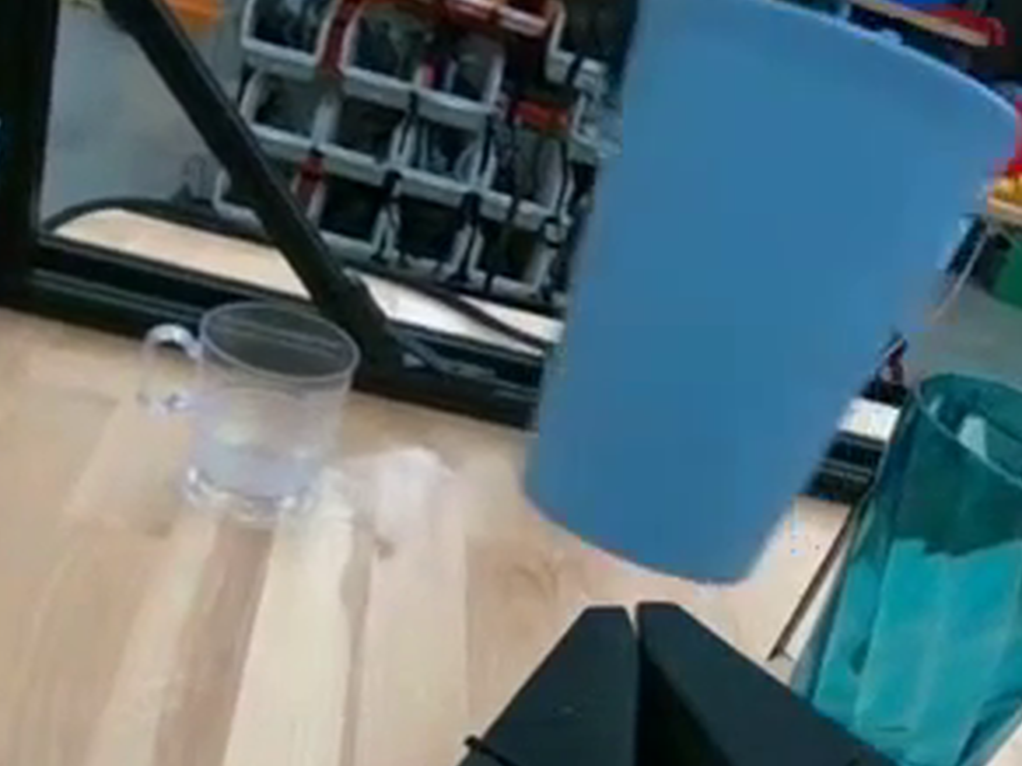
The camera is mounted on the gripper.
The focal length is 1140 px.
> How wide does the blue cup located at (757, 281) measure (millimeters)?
~65 millimeters
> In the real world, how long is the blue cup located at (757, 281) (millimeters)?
~109 millimeters
